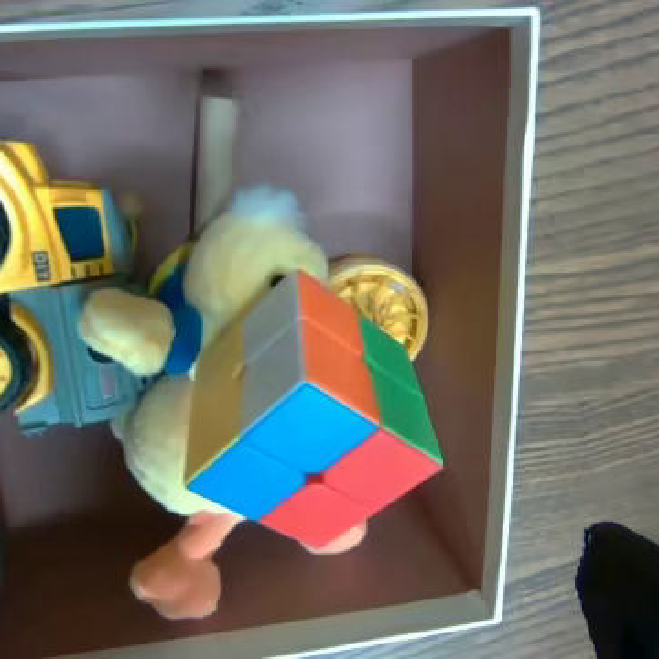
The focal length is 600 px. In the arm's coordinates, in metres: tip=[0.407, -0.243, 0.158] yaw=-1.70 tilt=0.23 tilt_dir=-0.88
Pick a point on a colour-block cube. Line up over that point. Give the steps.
Colour-block cube: at (313, 442)
Spot straight below the gripper: (254, 404)
Offset right in the picture ≈ 0.014 m
Offset up in the picture ≈ -0.010 m
Picture right, in the arm's axes = (cos(yaw), sin(yaw)) = (cos(-1.70), sin(-1.70)) = (-0.129, -0.992)
Picture up, in the arm's axes = (-sin(yaw), cos(yaw)) = (0.992, -0.129)
Move = offset right × picture right + offset up × picture up = 0.014 × (-0.129, -0.992) + (-0.010) × (0.992, -0.129) = (-0.012, -0.013) m
New position = tip + move = (0.407, -0.243) + (-0.012, -0.013) = (0.395, -0.256) m
Distance to move = √((-0.012)² + (-0.013)²) = 0.018 m
Lined up already (within 0.02 m)? 0.018 < 0.02, so yes
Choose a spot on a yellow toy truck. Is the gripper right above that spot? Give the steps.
Yellow toy truck: at (11, 237)
Spot straight below the gripper: (254, 404)
Offset right in the picture ≈ -0.067 m
Offset up in the picture ≈ 0.035 m
Picture right, in the arm's axes = (cos(yaw), sin(yaw)) = (cos(-1.70), sin(-1.70)) = (-0.129, -0.992)
Picture up, in the arm's axes = (-sin(yaw), cos(yaw)) = (0.992, -0.129)
Move = offset right × picture right + offset up × picture up = -0.067 × (-0.129, -0.992) + 0.035 × (0.992, -0.129) = (0.043, 0.062) m
New position = tip + move = (0.407, -0.243) + (0.043, 0.062) = (0.450, -0.181) m
Distance to move = √(0.043² + 0.062²) = 0.075 m
Lined up (within 0.02 m)? 0.075 ≥ 0.02, so no
